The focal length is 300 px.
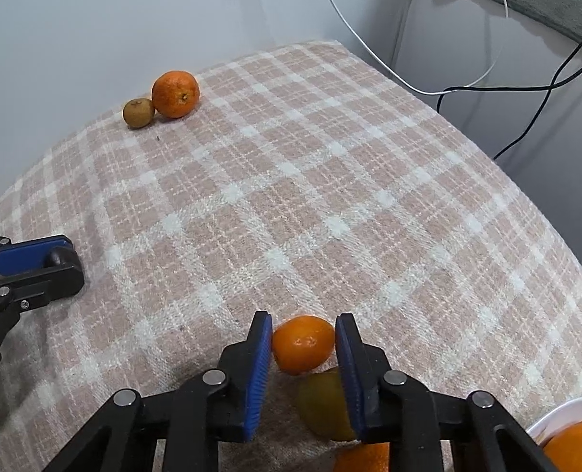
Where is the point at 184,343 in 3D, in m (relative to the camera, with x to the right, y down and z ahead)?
(-0.051, 0.051, 0.128)

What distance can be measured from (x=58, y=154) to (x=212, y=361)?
0.747ft

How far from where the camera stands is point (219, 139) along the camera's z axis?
0.20 meters

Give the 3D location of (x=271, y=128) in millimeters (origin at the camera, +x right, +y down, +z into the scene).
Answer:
(-15, -78, 206)

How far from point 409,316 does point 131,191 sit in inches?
7.19

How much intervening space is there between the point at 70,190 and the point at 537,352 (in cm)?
33.7

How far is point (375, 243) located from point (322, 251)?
3.1 centimetres

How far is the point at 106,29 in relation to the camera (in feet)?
0.55

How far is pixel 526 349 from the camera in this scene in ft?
0.41

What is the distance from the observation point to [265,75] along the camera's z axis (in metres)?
0.25

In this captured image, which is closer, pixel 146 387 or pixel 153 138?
pixel 146 387

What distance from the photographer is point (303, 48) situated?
27.7 centimetres

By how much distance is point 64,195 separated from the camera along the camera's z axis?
0.564 feet

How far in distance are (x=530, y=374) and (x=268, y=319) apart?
15.8cm

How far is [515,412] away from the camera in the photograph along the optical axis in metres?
0.11

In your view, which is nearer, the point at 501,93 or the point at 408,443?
the point at 408,443

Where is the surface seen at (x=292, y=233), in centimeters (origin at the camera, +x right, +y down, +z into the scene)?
(0.1, -0.1, 16.2)

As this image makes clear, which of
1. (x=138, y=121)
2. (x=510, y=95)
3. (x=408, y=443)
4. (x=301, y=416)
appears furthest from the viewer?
(x=510, y=95)

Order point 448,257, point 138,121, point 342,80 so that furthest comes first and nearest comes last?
point 342,80 > point 138,121 > point 448,257

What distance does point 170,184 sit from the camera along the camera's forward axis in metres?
0.18

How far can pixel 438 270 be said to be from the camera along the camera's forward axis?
0.499ft

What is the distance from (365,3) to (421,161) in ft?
0.88

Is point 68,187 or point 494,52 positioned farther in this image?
point 494,52
